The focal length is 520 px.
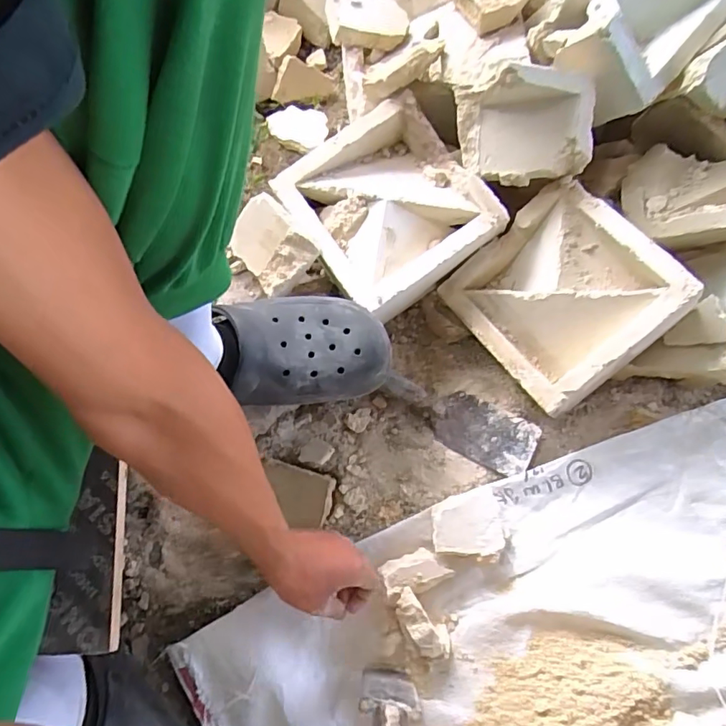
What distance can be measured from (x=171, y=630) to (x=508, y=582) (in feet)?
1.208

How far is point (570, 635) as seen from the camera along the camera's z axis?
0.560 m

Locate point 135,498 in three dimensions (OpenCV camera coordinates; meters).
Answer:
(-0.262, 0.155, 0.602)

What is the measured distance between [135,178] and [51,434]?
204mm

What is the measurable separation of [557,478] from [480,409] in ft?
0.379

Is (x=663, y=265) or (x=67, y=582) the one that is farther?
(x=663, y=265)

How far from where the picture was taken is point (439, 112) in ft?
2.277

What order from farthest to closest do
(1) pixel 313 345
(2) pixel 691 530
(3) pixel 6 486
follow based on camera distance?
(2) pixel 691 530, (1) pixel 313 345, (3) pixel 6 486

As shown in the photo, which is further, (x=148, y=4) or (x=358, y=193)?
(x=358, y=193)

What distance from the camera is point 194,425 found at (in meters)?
0.295

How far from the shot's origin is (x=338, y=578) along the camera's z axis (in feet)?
1.630

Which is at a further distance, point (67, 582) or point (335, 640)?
point (335, 640)

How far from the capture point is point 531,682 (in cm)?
54.2

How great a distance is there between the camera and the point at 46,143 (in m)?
0.193

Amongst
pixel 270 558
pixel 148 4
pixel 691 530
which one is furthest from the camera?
pixel 691 530

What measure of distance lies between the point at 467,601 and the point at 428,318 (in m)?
0.336

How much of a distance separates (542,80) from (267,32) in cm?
47.6

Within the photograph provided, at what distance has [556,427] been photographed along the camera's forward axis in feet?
2.080

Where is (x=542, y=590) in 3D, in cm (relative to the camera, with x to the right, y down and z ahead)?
(19.4, 24.5, 56.4)

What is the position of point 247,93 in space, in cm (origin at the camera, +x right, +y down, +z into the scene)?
(-5.7, -13.3, 26.0)

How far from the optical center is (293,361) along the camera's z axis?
51.4 centimetres

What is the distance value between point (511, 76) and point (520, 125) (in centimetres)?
5.4

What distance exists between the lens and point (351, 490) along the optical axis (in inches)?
23.61
